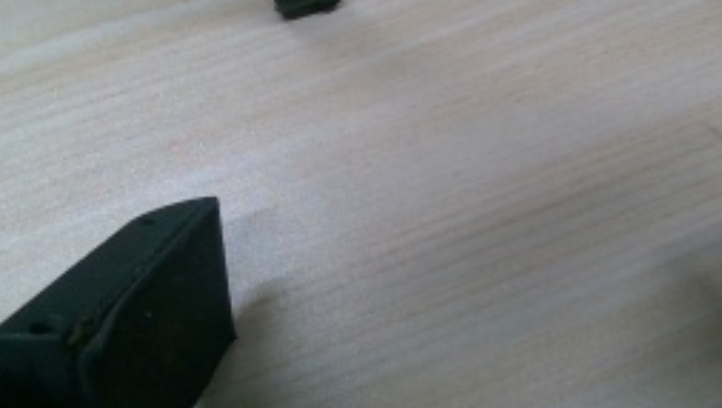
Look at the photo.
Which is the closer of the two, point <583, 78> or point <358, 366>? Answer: point <358, 366>
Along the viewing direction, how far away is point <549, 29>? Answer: 157mm
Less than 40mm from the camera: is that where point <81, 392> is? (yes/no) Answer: no
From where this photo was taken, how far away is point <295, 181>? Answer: 133mm
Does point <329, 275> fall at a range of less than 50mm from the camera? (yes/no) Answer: no
